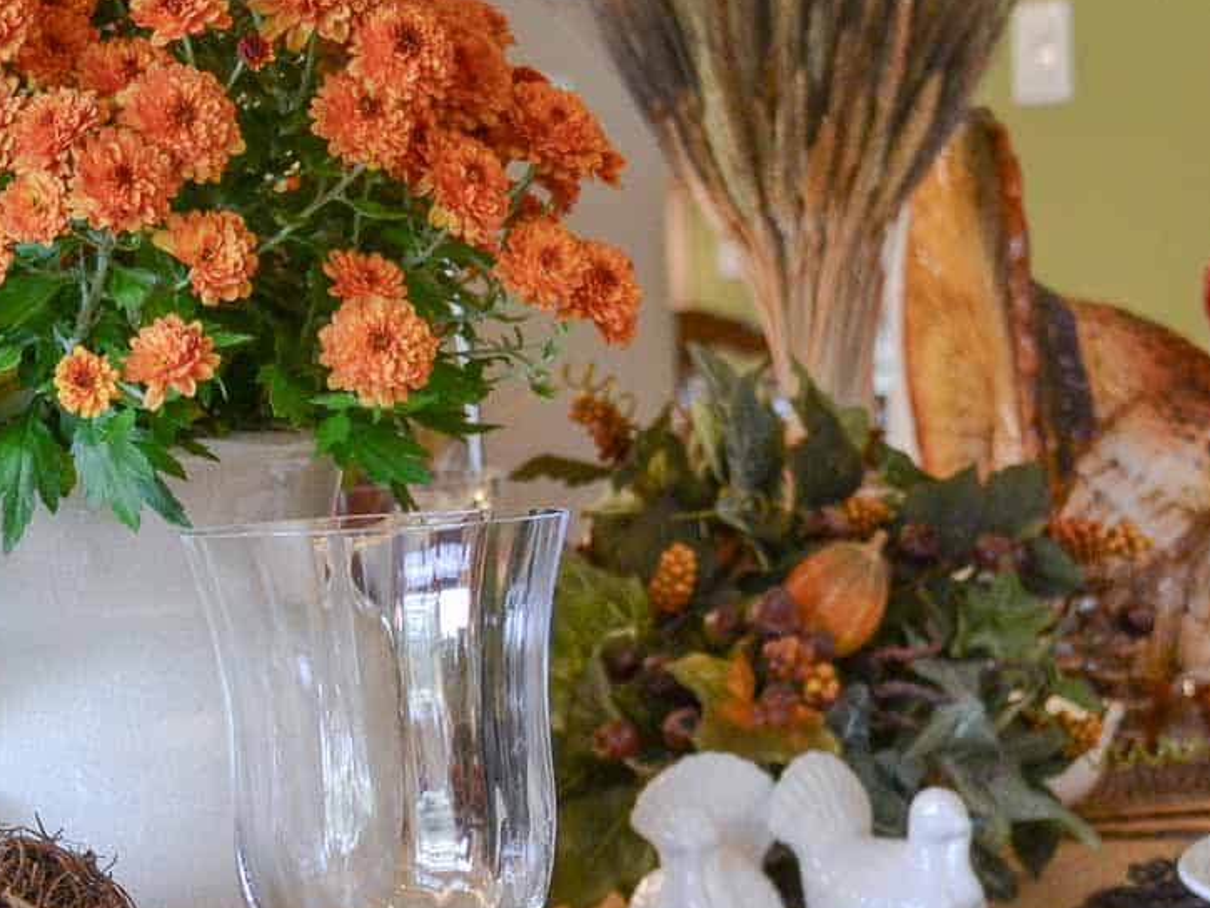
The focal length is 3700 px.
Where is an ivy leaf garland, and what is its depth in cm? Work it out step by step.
Pixel: (773, 666)
Edge pixels: (561, 575), (1099, 698)
Apparent size = √((1099 − 561)² + (698 − 575)²) = 552 px
True size ≈ 20.1 cm
Depth = focal length × true size / apparent size = 3700 × 20.1 / 552 = 134.7 cm
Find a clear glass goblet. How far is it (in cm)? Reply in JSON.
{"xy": [389, 775], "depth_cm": 94.1}
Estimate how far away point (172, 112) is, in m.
0.979
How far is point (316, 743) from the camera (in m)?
0.943
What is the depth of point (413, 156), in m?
1.042
